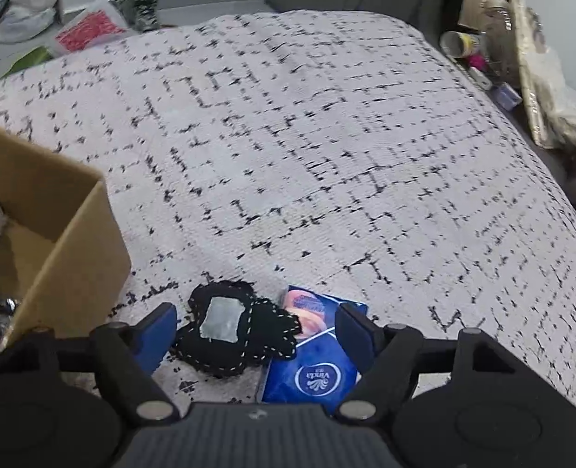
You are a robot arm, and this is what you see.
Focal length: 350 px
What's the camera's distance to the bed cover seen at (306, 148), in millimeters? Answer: 278
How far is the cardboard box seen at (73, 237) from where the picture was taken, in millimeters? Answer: 104
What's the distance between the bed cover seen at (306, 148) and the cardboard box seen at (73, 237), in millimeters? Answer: 208
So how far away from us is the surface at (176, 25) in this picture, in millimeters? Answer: 1057
